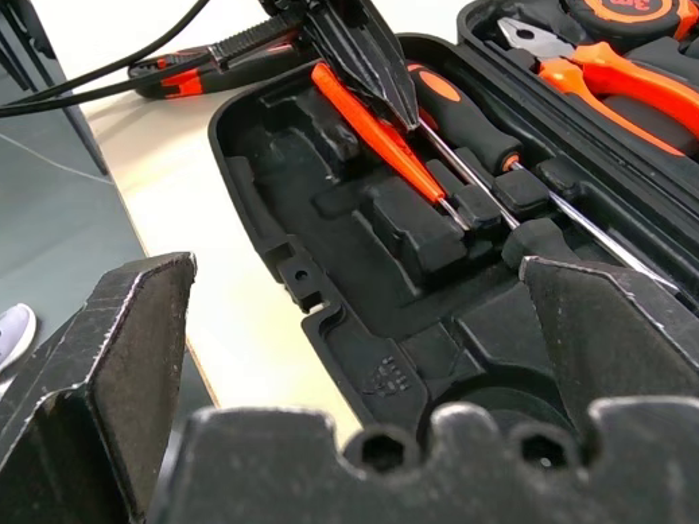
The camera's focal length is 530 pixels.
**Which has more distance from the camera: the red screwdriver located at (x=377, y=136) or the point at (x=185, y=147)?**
the point at (x=185, y=147)

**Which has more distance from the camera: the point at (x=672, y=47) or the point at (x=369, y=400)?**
the point at (x=672, y=47)

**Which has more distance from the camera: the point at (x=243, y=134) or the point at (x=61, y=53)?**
the point at (x=61, y=53)

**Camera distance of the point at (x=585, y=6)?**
296 mm

